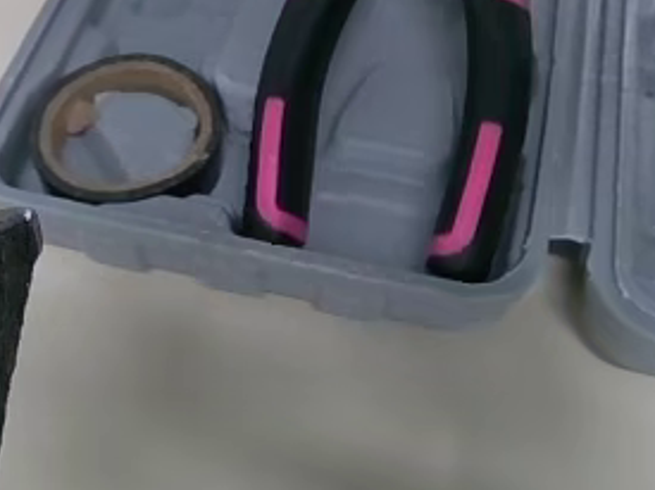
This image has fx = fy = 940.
If this picture were projected onto a translucent screen, which side would the tape roll be on for someone watching from behind it: right or left?
right
Which side edge of the image, left or right, would the tape roll reach first if pushed sideways along the shortest route out?
left
